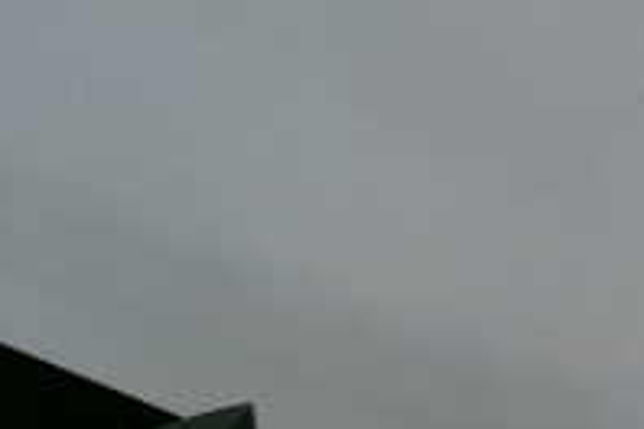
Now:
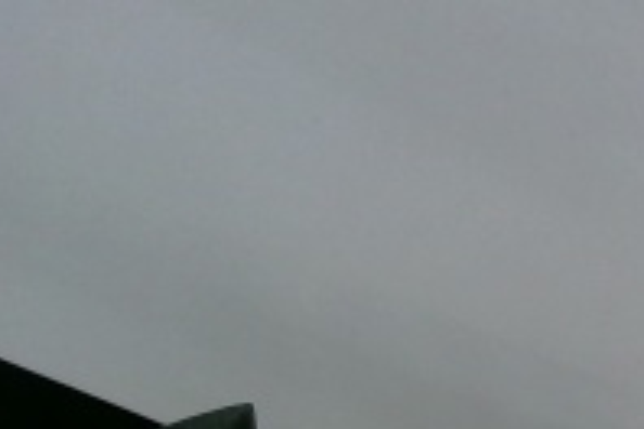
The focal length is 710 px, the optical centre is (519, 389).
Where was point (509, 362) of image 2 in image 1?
[484, 338]
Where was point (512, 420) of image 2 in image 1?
[487, 396]
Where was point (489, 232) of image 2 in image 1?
[464, 208]
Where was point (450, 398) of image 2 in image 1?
[426, 373]
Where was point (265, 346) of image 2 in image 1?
[241, 321]
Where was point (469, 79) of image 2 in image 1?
[445, 56]
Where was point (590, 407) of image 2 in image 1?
[564, 384]
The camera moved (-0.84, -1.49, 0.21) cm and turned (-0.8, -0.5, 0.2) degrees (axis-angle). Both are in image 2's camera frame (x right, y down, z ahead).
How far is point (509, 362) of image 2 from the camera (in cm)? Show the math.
In image 1: (484, 338)
Lens distortion: small
With the camera's turn undone = (484, 338) rotated by (0.8, 0.5, -0.2) degrees = (490, 328)
Parallax in y = 328 - 362 = -34 px
Pixels from centre = 328 - 389 = -61 px
Depth = (focal length * move down - pixels from centre * move ahead) / parallax = (710 * (-1.49) - (-61) * 0.21) / (-34) = (-1057.9 - (-12.81)) / (-34) = -1045.09 / (-34) = 30.7 cm
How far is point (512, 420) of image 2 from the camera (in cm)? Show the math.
In image 1: (487, 396)
Lens distortion: small
With the camera's turn undone = (487, 396) rotated by (0.8, 0.5, -0.2) degrees = (493, 386)
Parallax in y = 386 - 420 = -34 px
Pixels from centre = 386 - 389 = -3 px
Depth = (focal length * move down - pixels from centre * move ahead) / parallax = (710 * (-1.49) - (-3) * 0.21) / (-34) = (-1057.9 - (-0.63)) / (-34) = -1057.27 / (-34) = 31.1 cm
